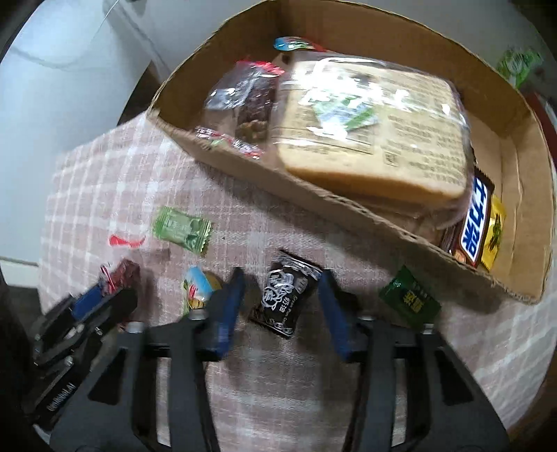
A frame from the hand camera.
- Is the dark green packet at (409, 299) more distant from the camera than 0.051 metres? Reply YES or NO.
- YES
- Please verify whether the lens is less than 0.076 metres from the small black packet at (284, 299). Reply YES or NO.
- NO
- Please report the distance between the lens and the spot at pixel (277, 216). Tell me briefly.
- Depth: 0.139 metres.
- Tell me how far into the scene the spot at pixel (373, 93) sits, measured from the camera. Tell me briefly.
- The depth is 0.093 metres.
